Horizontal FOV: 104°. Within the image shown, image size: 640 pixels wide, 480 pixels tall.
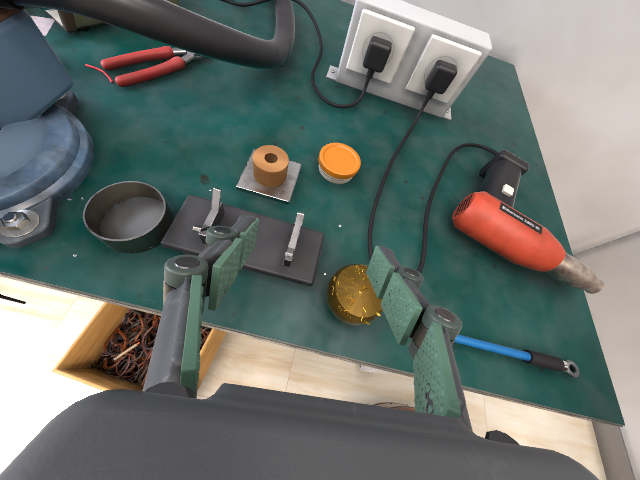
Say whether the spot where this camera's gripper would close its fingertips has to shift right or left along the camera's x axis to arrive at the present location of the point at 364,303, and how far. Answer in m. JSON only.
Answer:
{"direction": "right", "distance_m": 0.048}

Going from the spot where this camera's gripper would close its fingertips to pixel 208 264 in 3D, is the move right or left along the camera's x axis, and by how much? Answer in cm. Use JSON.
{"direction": "left", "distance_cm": 4.8}

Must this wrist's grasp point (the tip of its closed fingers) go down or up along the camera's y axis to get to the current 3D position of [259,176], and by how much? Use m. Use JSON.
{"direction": "up", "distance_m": 0.091}

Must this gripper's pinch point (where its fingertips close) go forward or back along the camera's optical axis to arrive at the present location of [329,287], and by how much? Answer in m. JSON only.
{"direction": "forward", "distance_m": 0.100}

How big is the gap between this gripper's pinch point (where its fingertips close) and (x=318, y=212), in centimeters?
17.4

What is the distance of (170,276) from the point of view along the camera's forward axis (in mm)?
97

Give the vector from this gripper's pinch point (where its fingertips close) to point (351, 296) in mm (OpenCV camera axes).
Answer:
(35, 45, 85)

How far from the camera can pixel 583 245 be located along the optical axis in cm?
126.3

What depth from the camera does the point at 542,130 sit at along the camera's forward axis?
2.699 ft

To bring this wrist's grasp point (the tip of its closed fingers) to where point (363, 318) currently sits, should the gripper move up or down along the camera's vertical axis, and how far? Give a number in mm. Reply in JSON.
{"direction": "down", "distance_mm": 67}

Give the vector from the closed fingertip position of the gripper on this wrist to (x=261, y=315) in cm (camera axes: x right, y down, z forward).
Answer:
(-5.9, 6.8, 9.6)

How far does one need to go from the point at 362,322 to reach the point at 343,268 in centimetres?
5.8

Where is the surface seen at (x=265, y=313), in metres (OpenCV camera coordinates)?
(-0.058, 0.078, 0.267)

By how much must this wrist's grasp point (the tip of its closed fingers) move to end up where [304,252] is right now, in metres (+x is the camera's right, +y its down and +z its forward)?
(-0.015, 0.003, 0.124)

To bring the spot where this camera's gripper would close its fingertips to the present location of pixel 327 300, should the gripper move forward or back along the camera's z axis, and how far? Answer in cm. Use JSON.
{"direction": "forward", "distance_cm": 10.6}

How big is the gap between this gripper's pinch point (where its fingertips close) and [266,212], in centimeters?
17.1

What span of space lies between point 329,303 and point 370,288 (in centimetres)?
4.7

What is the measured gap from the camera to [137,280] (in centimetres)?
25.6

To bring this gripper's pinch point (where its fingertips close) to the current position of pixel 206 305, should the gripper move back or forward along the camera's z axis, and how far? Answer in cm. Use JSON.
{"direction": "forward", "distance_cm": 8.9}

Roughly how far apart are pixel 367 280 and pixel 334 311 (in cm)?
4.8
